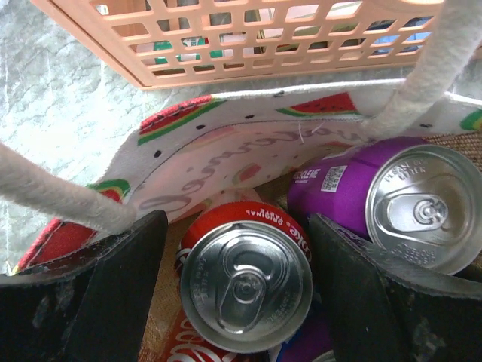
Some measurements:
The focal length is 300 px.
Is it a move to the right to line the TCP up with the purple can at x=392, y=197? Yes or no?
yes

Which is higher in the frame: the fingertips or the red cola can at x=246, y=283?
the fingertips

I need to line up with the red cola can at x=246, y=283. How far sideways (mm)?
right: 2 mm

